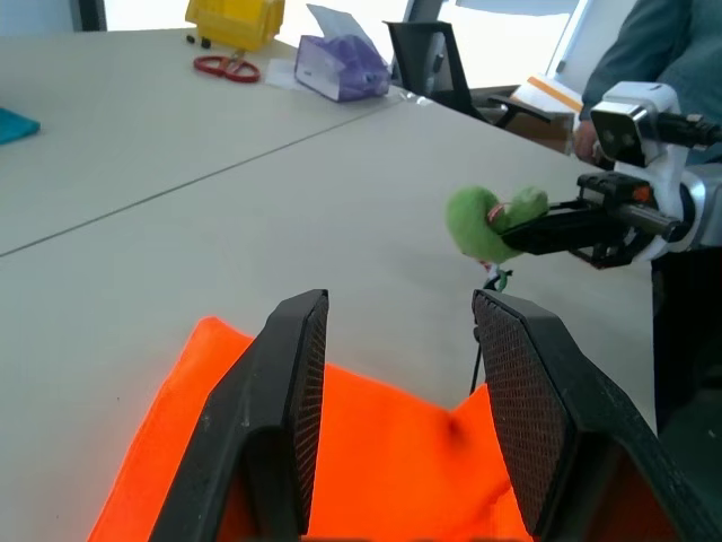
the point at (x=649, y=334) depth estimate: 35 cm
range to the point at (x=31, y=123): 39 cm
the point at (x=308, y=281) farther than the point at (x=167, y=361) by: 8 cm
